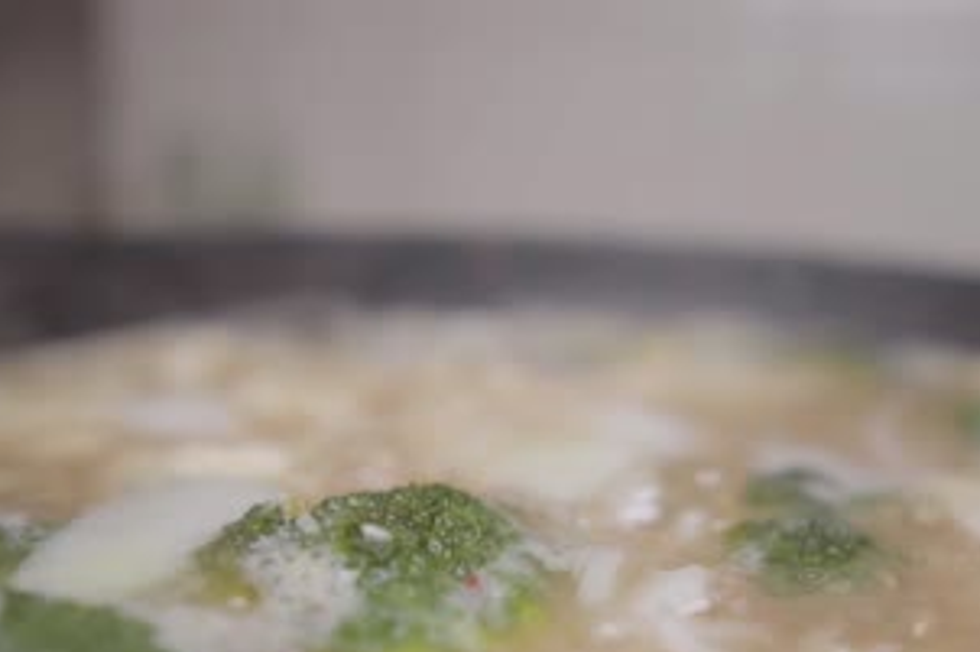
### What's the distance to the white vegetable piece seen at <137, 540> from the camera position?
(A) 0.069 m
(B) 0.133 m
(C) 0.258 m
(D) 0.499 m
C

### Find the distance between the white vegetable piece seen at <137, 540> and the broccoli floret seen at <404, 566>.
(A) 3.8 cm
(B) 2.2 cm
A

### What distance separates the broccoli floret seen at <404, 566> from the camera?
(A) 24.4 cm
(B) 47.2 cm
A

